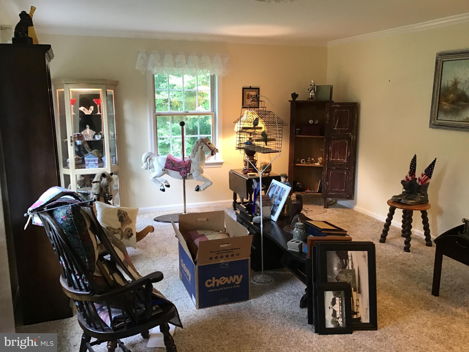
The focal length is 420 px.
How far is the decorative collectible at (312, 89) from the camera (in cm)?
603.6
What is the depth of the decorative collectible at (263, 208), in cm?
427.1
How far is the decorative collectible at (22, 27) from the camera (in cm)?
290.9
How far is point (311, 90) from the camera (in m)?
5.983
